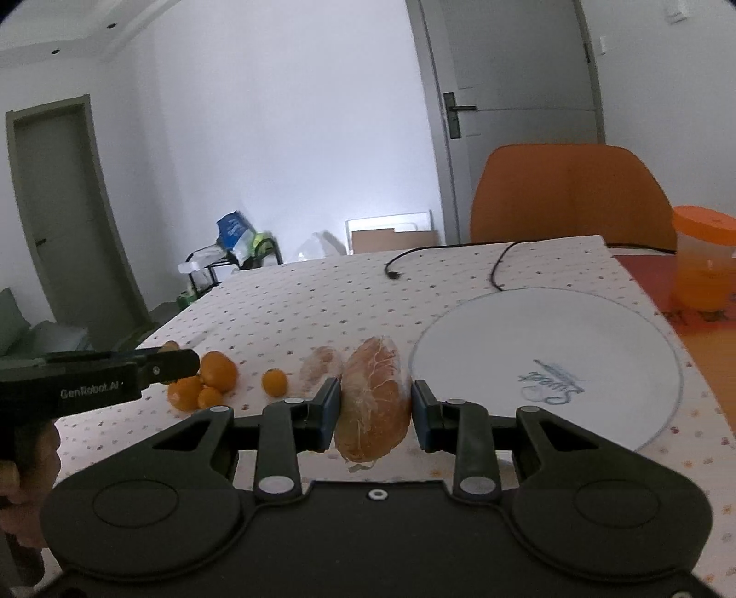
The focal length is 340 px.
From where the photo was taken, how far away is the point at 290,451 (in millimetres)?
71

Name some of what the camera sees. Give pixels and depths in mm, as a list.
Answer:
- plate (575, 336): 270 mm
- peeled segment (374, 398): 125 mm

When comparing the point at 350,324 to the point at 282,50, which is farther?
the point at 282,50

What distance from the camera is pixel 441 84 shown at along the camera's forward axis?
1.393 meters

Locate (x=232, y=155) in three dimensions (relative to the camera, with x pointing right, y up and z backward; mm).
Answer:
(-896, 916, -1826)

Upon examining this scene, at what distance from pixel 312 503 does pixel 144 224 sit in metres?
2.927

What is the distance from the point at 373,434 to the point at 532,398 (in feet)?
0.543

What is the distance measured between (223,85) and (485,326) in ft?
7.044

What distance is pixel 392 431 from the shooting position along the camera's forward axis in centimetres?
12.0

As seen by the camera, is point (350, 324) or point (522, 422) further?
point (350, 324)

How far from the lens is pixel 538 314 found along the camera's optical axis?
0.296 meters

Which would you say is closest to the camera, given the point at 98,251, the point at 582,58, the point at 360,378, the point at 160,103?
the point at 360,378

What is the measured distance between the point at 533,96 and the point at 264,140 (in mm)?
1464

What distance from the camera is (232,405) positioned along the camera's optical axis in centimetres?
29.5

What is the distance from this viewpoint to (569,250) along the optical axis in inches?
18.21

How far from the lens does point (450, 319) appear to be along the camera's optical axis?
0.969ft

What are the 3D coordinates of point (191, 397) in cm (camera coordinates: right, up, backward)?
(-17.8, -8.8, -28.3)

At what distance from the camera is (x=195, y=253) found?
199.9 centimetres
